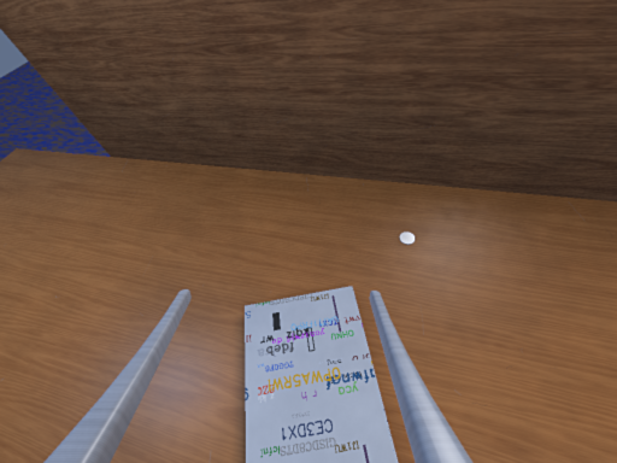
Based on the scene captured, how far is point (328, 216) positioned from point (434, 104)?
31.3cm

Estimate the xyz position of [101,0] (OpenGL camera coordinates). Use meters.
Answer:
(-0.389, 0.434, -0.525)

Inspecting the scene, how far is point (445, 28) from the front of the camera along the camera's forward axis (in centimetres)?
43.3

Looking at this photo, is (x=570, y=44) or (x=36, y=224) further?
(x=36, y=224)

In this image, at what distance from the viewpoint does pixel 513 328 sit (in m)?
0.32

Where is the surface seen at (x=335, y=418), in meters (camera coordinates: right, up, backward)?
(0.027, -0.184, -0.274)

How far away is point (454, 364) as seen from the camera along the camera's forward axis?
11.93 inches

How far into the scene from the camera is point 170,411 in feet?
1.01

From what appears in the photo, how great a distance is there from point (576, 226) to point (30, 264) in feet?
2.71

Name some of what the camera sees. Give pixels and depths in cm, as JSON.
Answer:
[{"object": "book", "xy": [312, 384], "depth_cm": 29.4}, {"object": "coin", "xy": [406, 238], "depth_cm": 40.0}]

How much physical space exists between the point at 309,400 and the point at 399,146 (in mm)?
535

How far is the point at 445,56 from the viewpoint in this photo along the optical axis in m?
0.46

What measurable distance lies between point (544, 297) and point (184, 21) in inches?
28.25

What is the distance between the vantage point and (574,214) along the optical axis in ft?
1.29

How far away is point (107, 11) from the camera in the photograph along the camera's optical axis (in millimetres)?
538

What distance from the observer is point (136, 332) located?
367mm

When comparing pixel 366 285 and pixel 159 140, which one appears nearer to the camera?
pixel 366 285

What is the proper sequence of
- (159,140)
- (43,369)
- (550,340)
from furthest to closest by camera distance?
1. (159,140)
2. (43,369)
3. (550,340)
